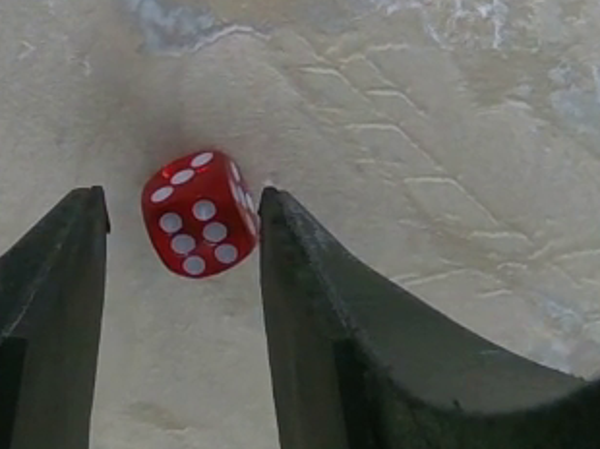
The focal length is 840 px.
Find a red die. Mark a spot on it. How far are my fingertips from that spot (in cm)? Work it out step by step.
Where the fingertips would meet: pixel (177, 255), depth: about 14.8 cm
Red die: pixel (198, 202), depth: about 14.8 cm
Forward = object depth - fingertip depth = 14.8 - 14.8 = 0.0 cm
Right of the fingertips: about 0.4 cm
Down from the fingertips: about -0.9 cm
Distance = sqrt(forward^2 + right^2 + down^2) = sqrt(0.0^2 + 0.4^2 + (-0.9)^2) = 1.0 cm
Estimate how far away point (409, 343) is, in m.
0.08
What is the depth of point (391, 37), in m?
0.15
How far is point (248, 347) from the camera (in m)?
0.18
